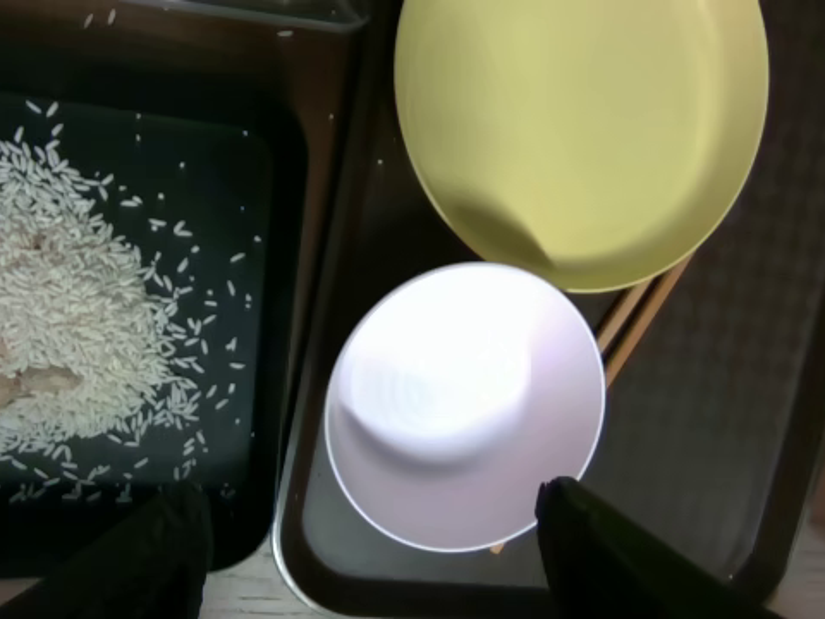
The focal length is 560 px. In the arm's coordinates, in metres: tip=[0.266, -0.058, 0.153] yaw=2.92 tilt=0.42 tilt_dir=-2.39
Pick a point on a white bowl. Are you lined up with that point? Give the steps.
White bowl: at (463, 410)
Where the gripper would land: (284, 353)
Error right in the image ≈ 0.086 m
Error up in the image ≈ -0.033 m
Image right, in the arm's axes = (cos(yaw), sin(yaw)) = (cos(2.92), sin(2.92)) = (-0.976, 0.220)
Image up, in the arm's axes = (-sin(yaw), cos(yaw)) = (-0.220, -0.976)
Move = error right × image right + error up × image up = 0.086 × (-0.976, 0.220) + (-0.033) × (-0.220, -0.976) = (-0.077, 0.051) m
New position = tip + move = (0.266, -0.058) + (-0.077, 0.051) = (0.189, -0.007) m
Length of the move = √((-0.077)² + 0.051²) = 0.092 m
Lined up (within 0.02 m)? 0.092 ≥ 0.02, so no
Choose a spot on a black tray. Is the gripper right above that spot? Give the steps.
Black tray: at (212, 126)
Where the gripper would land: (284, 353)
Error right in the image ≈ -0.027 m
Error up in the image ≈ 0.094 m
Image right, in the arm's axes = (cos(yaw), sin(yaw)) = (cos(2.92), sin(2.92)) = (-0.976, 0.220)
Image up, in the arm's axes = (-sin(yaw), cos(yaw)) = (-0.220, -0.976)
Move = error right × image right + error up × image up = -0.027 × (-0.976, 0.220) + 0.094 × (-0.220, -0.976) = (0.006, -0.098) m
New position = tip + move = (0.266, -0.058) + (0.006, -0.098) = (0.272, -0.156) m
Length of the move = √(0.006² + (-0.098)²) = 0.098 m
Lined up (within 0.02 m)? 0.098 ≥ 0.02, so no
